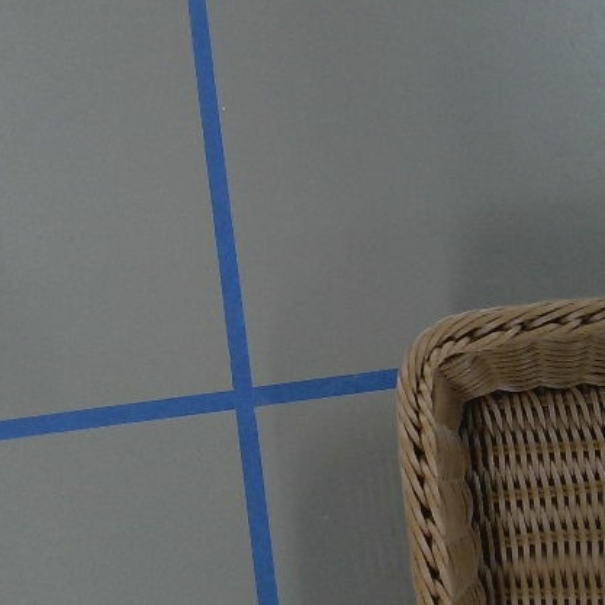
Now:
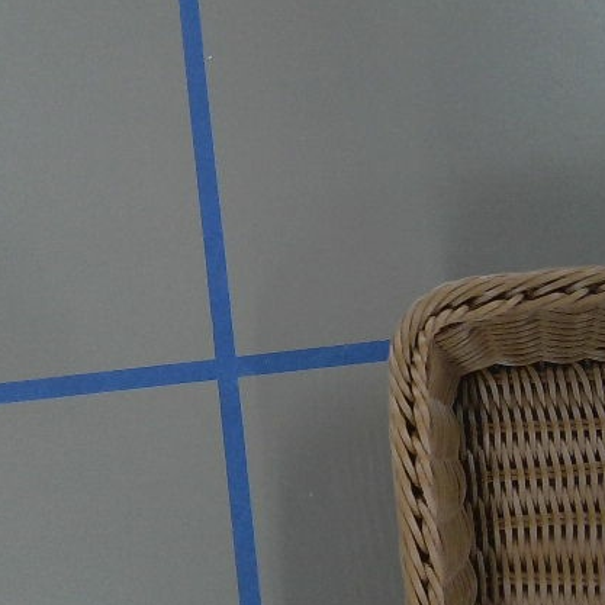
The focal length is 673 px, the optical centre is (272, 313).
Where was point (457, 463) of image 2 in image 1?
[464, 484]
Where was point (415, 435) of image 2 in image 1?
[423, 459]
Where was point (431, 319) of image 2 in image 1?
[435, 351]
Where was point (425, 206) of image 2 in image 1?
[428, 243]
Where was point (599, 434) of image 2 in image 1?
[598, 454]
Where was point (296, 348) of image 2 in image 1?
[309, 379]
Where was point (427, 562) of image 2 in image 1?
[437, 578]
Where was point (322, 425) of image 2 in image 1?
[336, 451]
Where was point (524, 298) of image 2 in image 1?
[522, 329]
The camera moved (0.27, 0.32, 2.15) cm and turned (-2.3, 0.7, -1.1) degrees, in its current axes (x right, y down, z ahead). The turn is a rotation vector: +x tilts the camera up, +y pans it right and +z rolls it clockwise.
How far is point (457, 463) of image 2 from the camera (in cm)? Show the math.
Same point in image 1: (464, 484)
Lens distortion: small
Without the rotation = (464, 484) rotated by (2.3, -0.7, 1.1) degrees = (450, 459)
Disparity in x = 450 − 457 = -7 px, too small to triangulate
Estimated depth ≈ 31.0 cm
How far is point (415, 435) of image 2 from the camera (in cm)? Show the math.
Same point in image 1: (423, 459)
Lens distortion: small
Without the rotation = (423, 459) rotated by (2.3, -0.7, 1.1) degrees = (411, 433)
Disparity in x = 411 − 415 = -4 px, too small to triangulate
Estimated depth ≈ 26.0 cm
